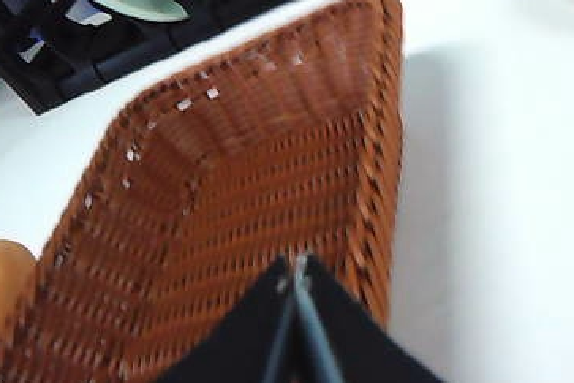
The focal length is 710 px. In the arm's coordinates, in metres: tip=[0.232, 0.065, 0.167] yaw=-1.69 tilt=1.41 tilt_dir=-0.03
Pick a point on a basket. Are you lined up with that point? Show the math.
Basket: at (237, 157)
Going straight down, the gripper lands: below the image
Offset right in the image ≈ -0.102 m
Offset up in the image ≈ 0.277 m
Image right, in the arm's axes = (cos(yaw), sin(yaw)) = (cos(-1.69), sin(-1.69)) = (-0.119, -0.993)
Image up, in the arm's axes = (-sin(yaw), cos(yaw)) = (0.993, -0.119)
Move = offset right · image right + offset up · image up = -0.102 · (-0.119, -0.993) + 0.277 · (0.993, -0.119) = (0.287, 0.068) m
New position = tip + move = (0.232, 0.065) + (0.287, 0.068) = (0.519, 0.133) m
Length of the move = √(0.287² + 0.068²) = 0.295 m
Lined up (within 0.02 m)? 0.295 ≥ 0.02, so no
